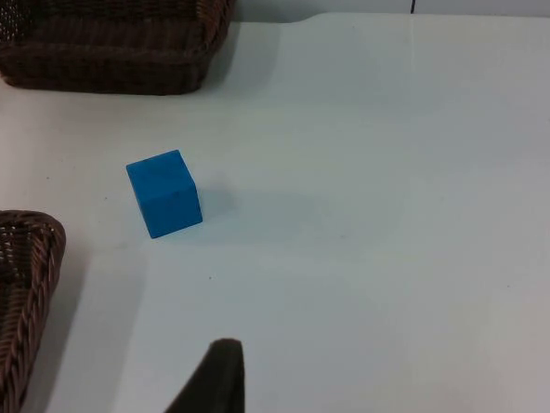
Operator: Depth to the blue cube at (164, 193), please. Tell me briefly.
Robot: In camera coordinates, the blue cube at (164, 193) has a depth of 47.1 cm.
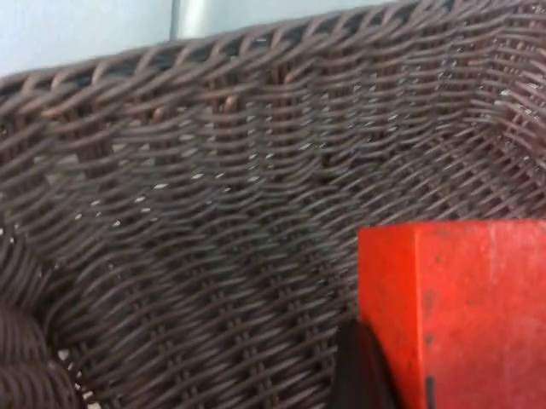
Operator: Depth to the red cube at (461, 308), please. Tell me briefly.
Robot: In camera coordinates, the red cube at (461, 308) has a depth of 8.0 cm.
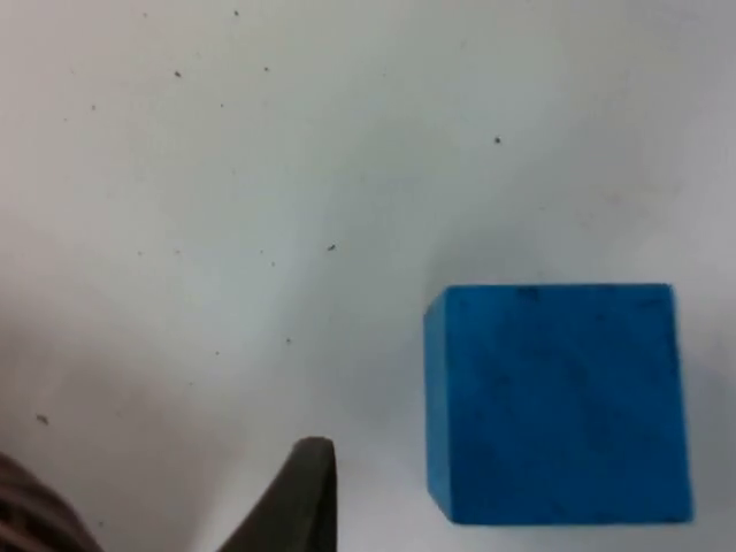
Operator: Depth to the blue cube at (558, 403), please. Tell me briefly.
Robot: In camera coordinates, the blue cube at (558, 403) has a depth of 14.6 cm.
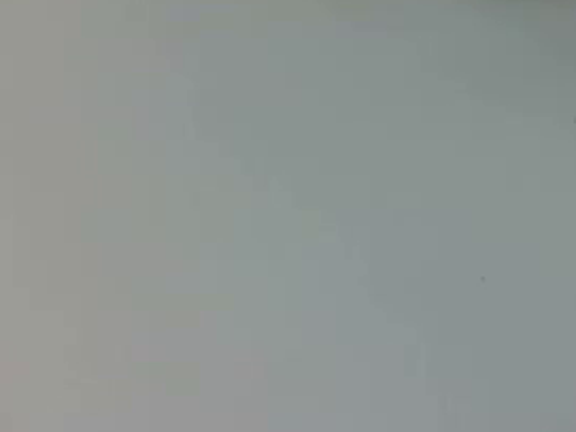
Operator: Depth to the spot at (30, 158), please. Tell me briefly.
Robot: In camera coordinates, the spot at (30, 158) has a depth of 56.1 cm.
